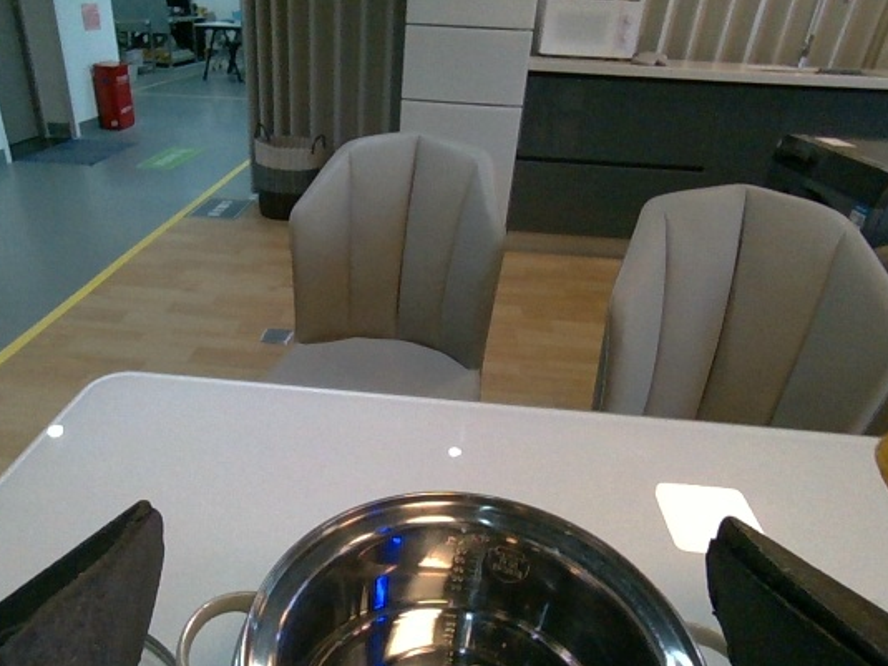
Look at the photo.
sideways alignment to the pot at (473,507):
right: 58 mm
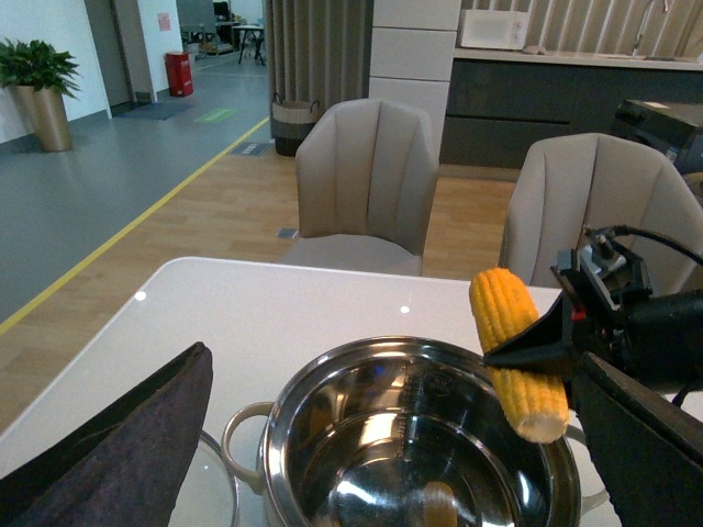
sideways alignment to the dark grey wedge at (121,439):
left: 45 mm
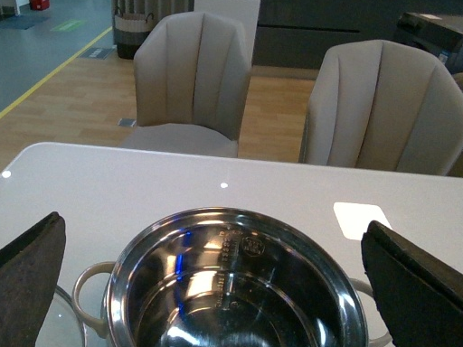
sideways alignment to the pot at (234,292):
right: 59 mm
